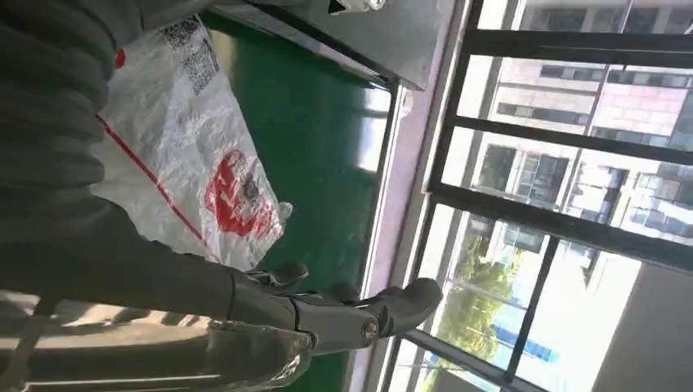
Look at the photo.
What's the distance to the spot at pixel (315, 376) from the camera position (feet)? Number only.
2.4
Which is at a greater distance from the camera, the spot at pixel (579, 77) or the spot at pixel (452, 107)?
spot at pixel (452, 107)
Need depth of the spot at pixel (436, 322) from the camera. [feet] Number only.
9.3
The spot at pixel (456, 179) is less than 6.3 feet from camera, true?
no
